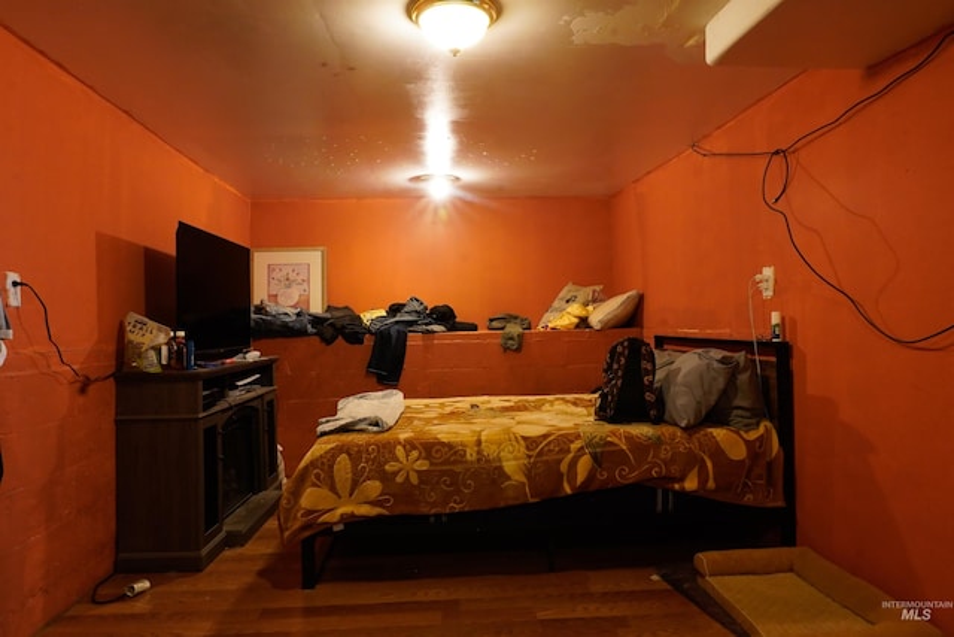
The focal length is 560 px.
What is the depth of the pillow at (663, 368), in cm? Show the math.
Opposite edges: (678, 351), (656, 387)
Actual size ≈ 22.9 cm
Apparent size = √((678 - 656)² + (387 - 351)²) = 42 px
Distance from the camera = focal length · actual size / apparent size = 560 · 22.9 / 42 = 305.3 cm
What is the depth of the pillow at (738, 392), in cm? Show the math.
Opposite edges: (740, 351), (740, 429)
Actual size ≈ 36.2 cm
Apparent size = 429 - 351 = 78 px
Distance from the camera = focal length · actual size / apparent size = 560 · 36.2 / 78 = 259.9 cm
